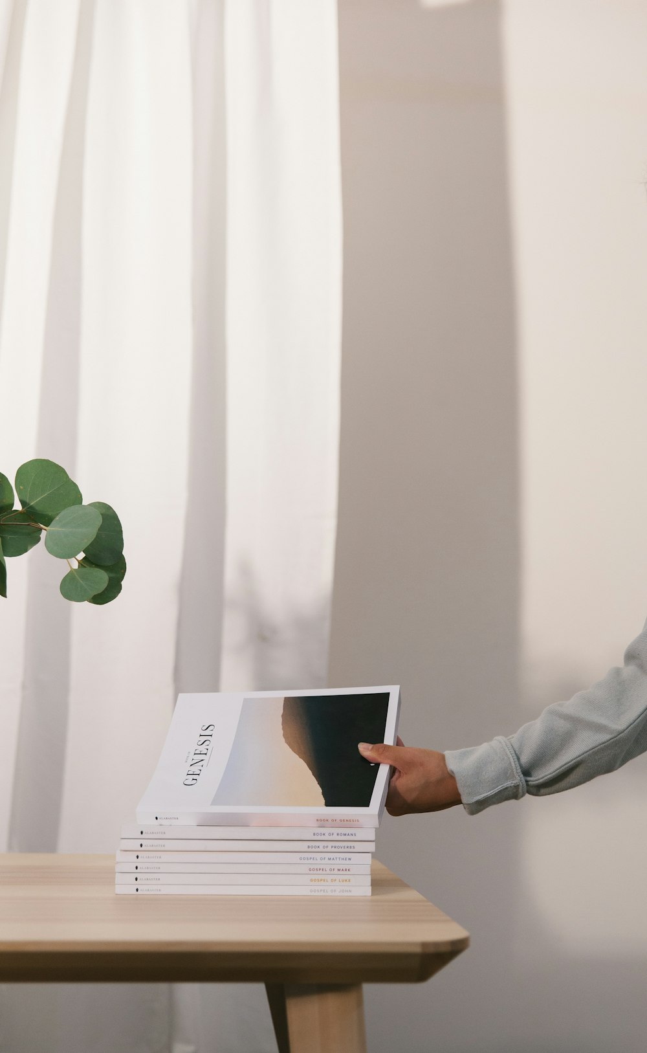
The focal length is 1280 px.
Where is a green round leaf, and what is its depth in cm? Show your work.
Pixel: (45, 490)
Edges: (19, 468), (66, 508)
Size in the image = sqrt((66 - 19)^2 + (508 - 468)^2) = 62 px
True size ≈ 6.2 cm
Depth = focal length * true size / size in the image = 1280 * 6.2 / 62 = 128.0 cm
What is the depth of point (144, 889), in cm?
114.3
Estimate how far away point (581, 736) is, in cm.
133.5
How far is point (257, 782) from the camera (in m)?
1.194
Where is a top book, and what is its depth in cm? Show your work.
Pixel: (274, 759)
Edges: (151, 778), (393, 742)
Size in the image = sqrt((393 - 151)^2 + (778 - 742)^2) = 245 px
True size ≈ 23.4 cm
Depth = focal length * true size / size in the image = 1280 * 23.4 / 245 = 122.3 cm
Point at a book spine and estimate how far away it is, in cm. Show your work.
Pixel: (241, 857)
Edges: (117, 857), (369, 857)
Size in the image = 369 - 117 = 252 px
True size ≈ 22.5 cm
Depth = focal length * true size / size in the image = 1280 * 22.5 / 252 = 114.3 cm
